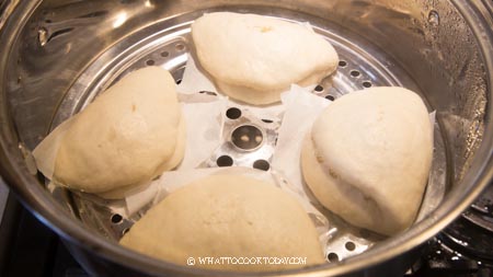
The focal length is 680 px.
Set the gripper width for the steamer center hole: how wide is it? 0.019 m
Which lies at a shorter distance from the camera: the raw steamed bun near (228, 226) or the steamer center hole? The raw steamed bun
